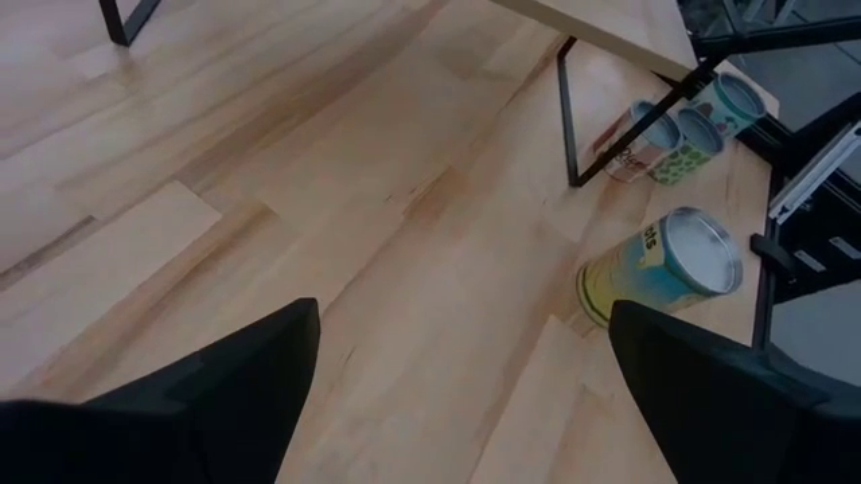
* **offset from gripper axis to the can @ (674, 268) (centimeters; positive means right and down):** [15.1, 5.8]
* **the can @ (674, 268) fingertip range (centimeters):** 23.6
